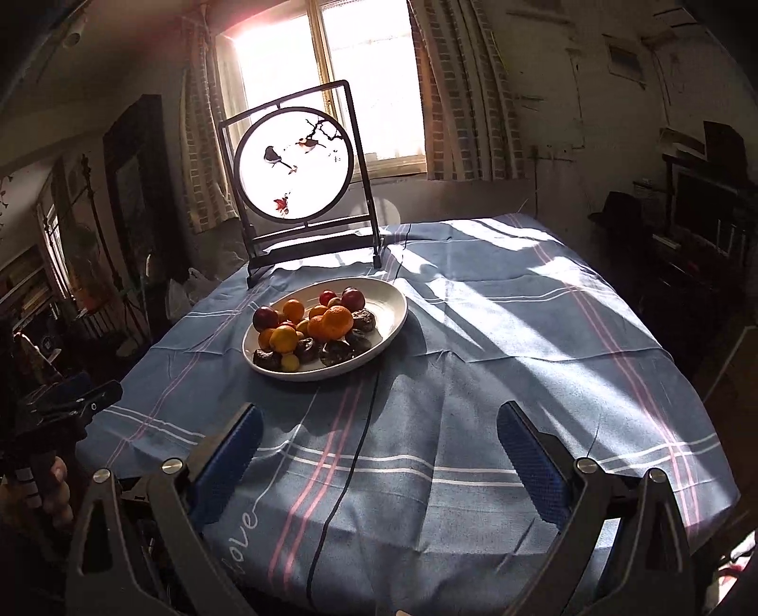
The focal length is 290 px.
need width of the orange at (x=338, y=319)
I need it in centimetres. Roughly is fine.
4 centimetres
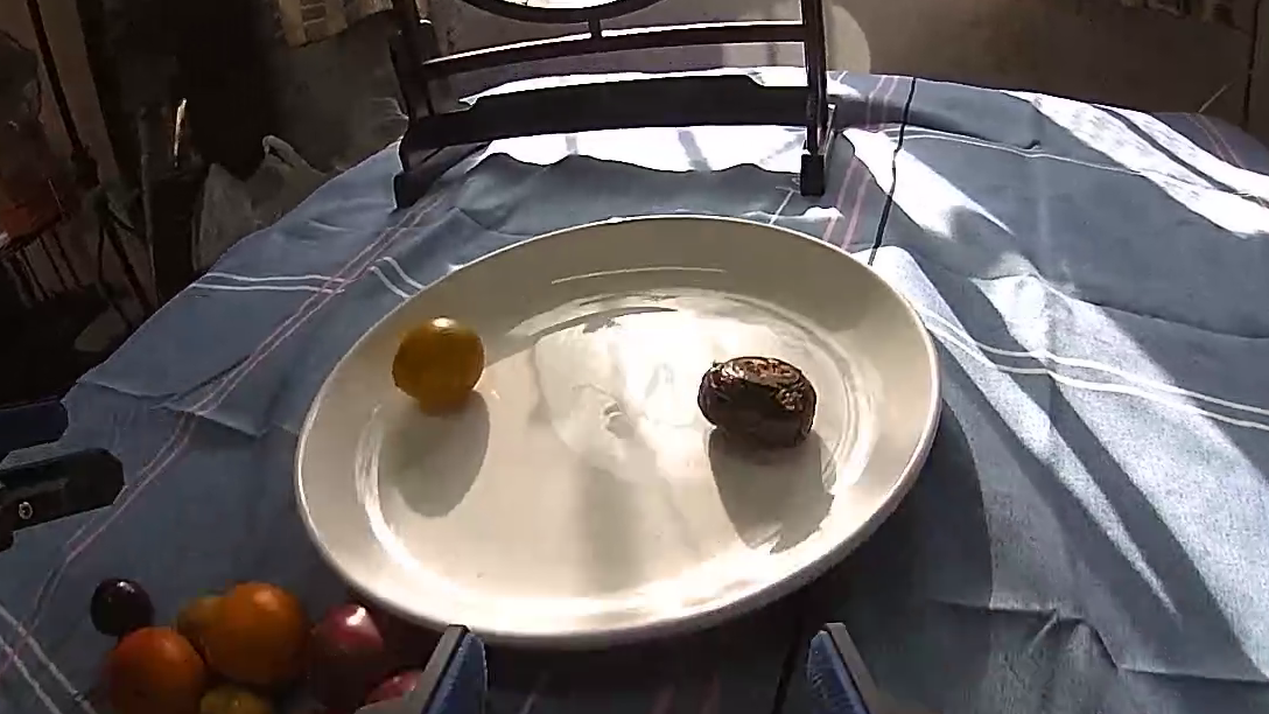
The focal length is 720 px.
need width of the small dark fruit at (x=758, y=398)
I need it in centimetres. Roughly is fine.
4 centimetres
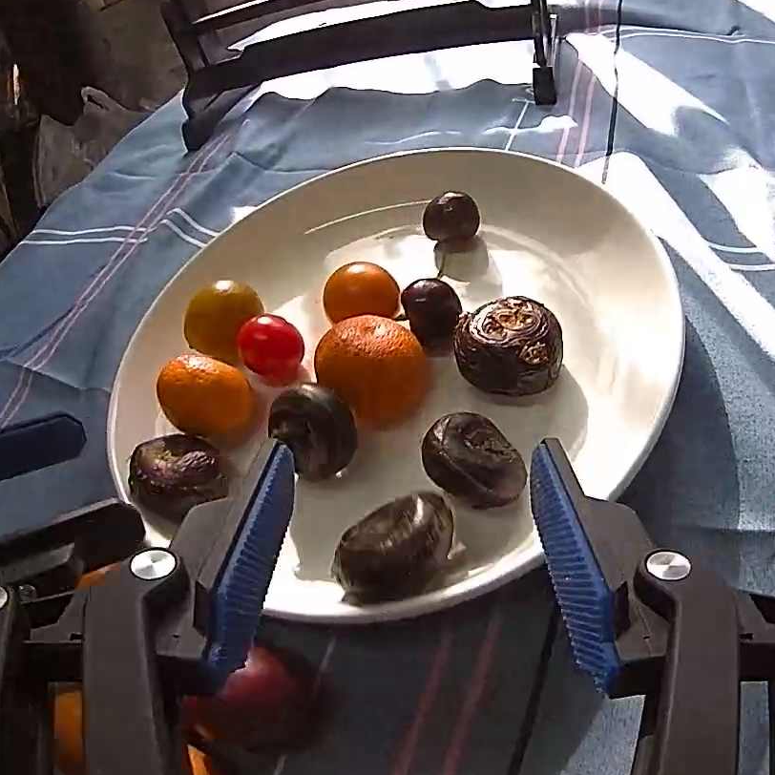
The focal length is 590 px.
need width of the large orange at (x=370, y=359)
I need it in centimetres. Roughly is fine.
4 centimetres
